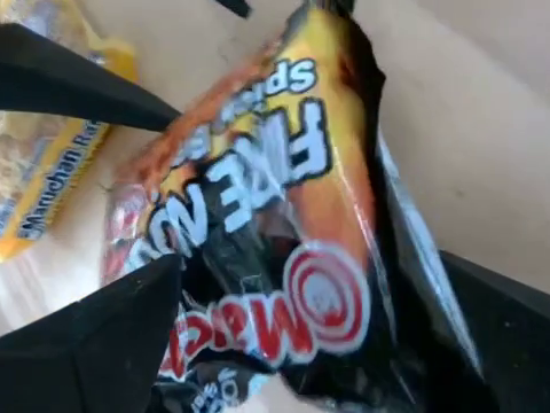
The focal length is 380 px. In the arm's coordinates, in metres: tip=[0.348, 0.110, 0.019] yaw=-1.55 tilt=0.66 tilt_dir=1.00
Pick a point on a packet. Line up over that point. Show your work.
Packet: pixel (16, 162)
Going straight down, the gripper lands at: (304, 271)
Error right in the image ~ -0.148 m
Error up in the image ~ 0.038 m
Image right, in the arm's axes = (cos(yaw), sin(yaw)) = (cos(-1.55), sin(-1.55)) = (0.021, -1.000)
Image up, in the arm's axes = (-sin(yaw), cos(yaw)) = (1.000, 0.021)
Move = error right * image right + error up * image up = -0.148 * (0.021, -1.000) + 0.038 * (1.000, 0.021) = (0.035, 0.149) m
Goal = tip + move = (0.348, 0.110) + (0.035, 0.149) = (0.383, 0.259) m
Distance to move = sqrt(0.035**2 + 0.149**2) = 0.153 m
Lined up before the move (within 0.02 m)? 0.153 >= 0.02, so no
